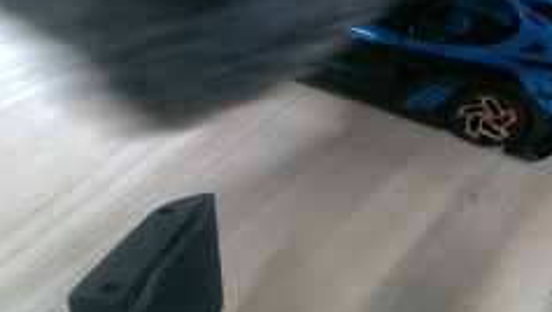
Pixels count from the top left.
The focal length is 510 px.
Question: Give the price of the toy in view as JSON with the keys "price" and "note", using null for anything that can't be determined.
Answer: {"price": null, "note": "The price can't be told from the photo."}

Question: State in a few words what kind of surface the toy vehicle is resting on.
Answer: On a light wood-grain surface

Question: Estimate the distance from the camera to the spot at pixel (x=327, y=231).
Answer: The spot at pixel (x=327, y=231) has a depth from the camera of 13.2 centimetres.

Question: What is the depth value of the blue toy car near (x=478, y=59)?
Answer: The blue toy car near (x=478, y=59) appears at a camera distance of 13.8 centimetres.

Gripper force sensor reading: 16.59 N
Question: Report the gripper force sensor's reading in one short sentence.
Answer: The gripper force sensor reads 16.59 N.

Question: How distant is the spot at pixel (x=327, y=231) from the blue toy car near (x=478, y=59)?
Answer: The blue toy car near (x=478, y=59) and the spot at pixel (x=327, y=231) are 6.4 centimetres apart.

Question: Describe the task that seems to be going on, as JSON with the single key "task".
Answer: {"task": "the gripper seems to be approaching or moving near a blue toy car, possibly to pick it up"}

